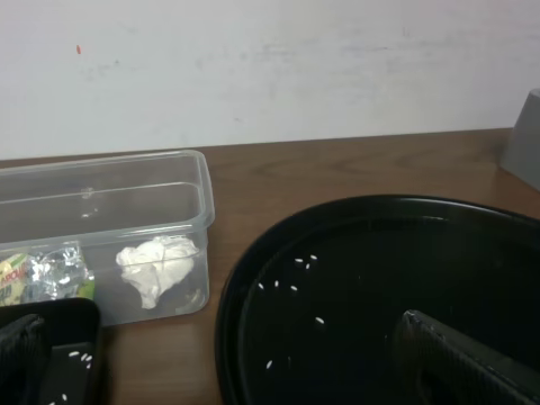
1. Need the left-right offset of the shallow black tray at (459, 260) wrt the fingertips. In centimeters, please.
right: 22.3 centimeters
2. Along the approach direction, how far must the gripper still advance to reach the shallow black tray at (459, 260) in centimeters?
21.3 centimeters
